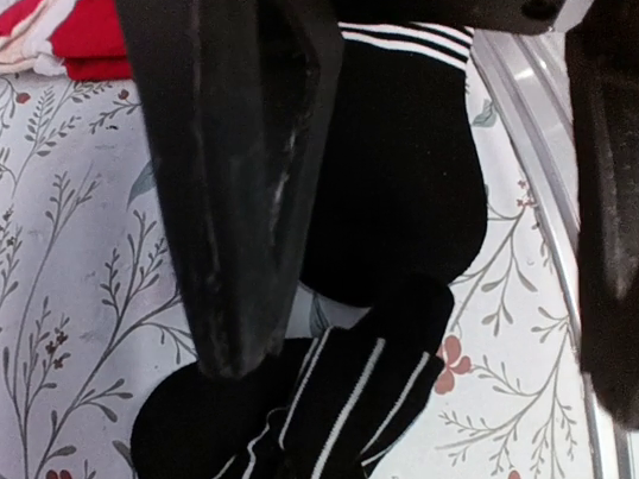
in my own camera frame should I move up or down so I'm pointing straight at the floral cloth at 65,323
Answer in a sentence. Seen from the hand camera, aiming at the floral cloth at 65,323 calls for a shift up.
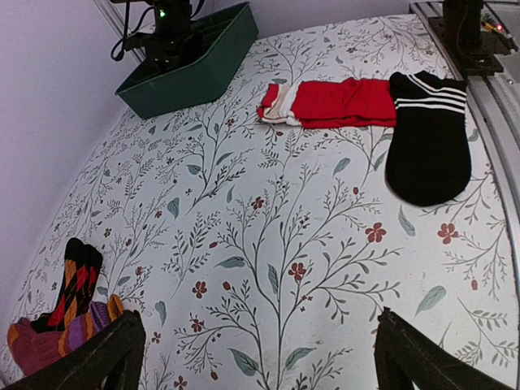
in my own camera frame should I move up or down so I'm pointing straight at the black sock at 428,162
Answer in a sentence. Seen from the hand camera, aiming at the black sock at 428,162 calls for a shift up.
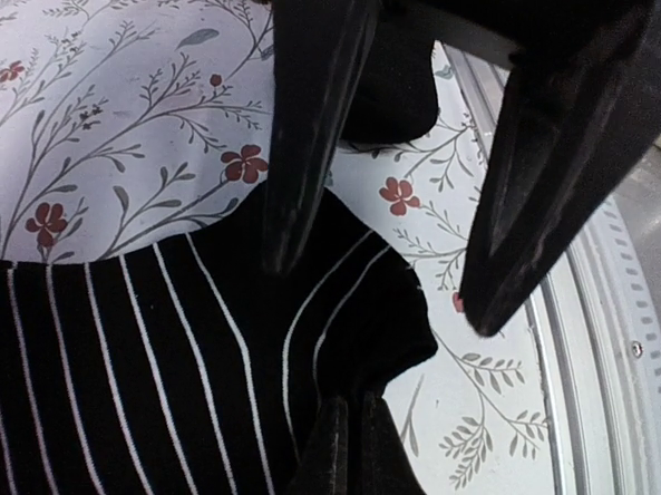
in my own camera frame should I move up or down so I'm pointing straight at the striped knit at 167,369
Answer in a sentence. Seen from the hand camera, aiming at the striped knit at 167,369 calls for a shift up.
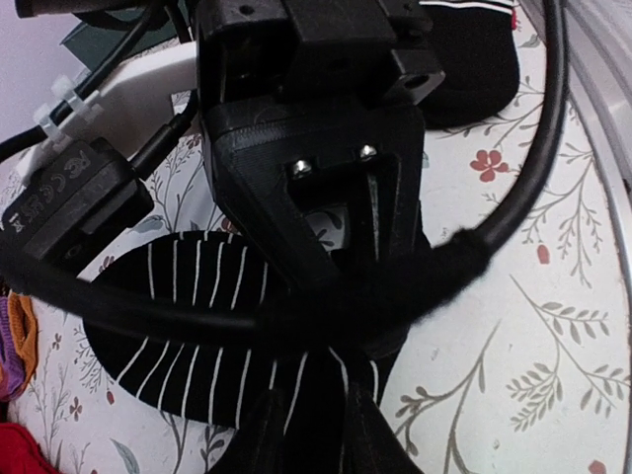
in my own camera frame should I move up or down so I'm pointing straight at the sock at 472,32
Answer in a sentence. Seen from the hand camera, aiming at the sock at 472,32 calls for a shift up.
